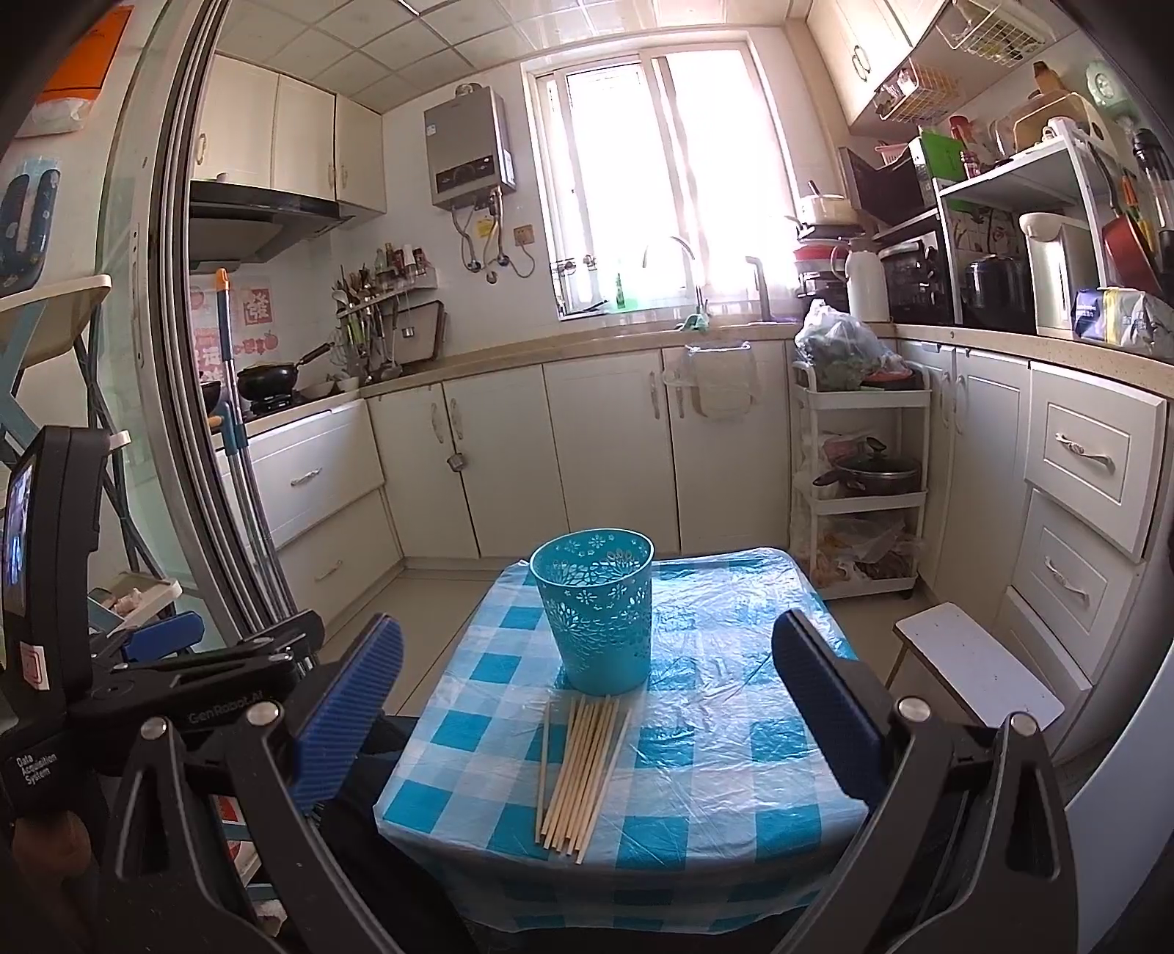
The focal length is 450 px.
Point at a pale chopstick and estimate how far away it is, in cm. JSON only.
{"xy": [629, 710], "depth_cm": 44.5}
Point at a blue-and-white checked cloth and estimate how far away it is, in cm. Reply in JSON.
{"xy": [727, 820], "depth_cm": 28.7}
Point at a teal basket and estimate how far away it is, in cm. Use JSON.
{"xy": [601, 564], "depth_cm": 53.4}
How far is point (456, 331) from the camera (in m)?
1.90
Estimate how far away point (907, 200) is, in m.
1.03
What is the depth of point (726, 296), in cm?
169.1
